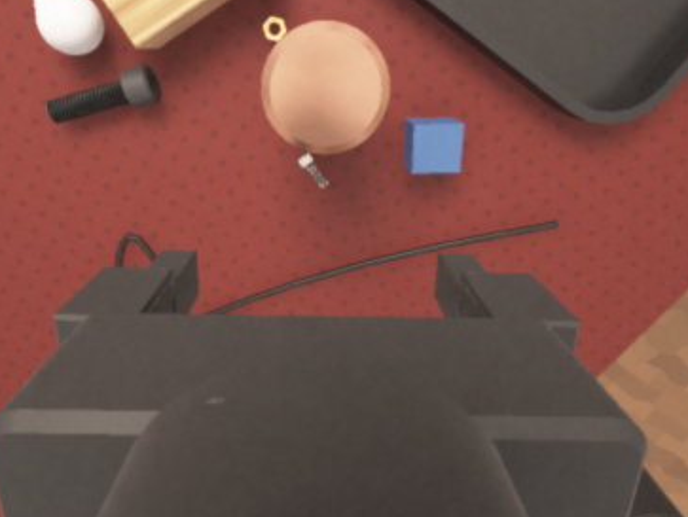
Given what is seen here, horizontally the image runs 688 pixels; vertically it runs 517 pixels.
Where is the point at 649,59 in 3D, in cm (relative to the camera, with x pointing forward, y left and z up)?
(31.5, -20.1, 13.2)

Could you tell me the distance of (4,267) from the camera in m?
0.35

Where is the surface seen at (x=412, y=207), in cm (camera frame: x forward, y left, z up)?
(35.0, -5.0, 3.9)

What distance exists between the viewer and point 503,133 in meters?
0.33

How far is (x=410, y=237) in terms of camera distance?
0.36 metres

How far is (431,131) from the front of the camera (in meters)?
0.30

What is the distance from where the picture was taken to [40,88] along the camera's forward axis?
29.9 cm

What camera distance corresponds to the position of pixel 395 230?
357mm

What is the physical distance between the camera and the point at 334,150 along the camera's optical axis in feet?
0.65

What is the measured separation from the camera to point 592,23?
303mm
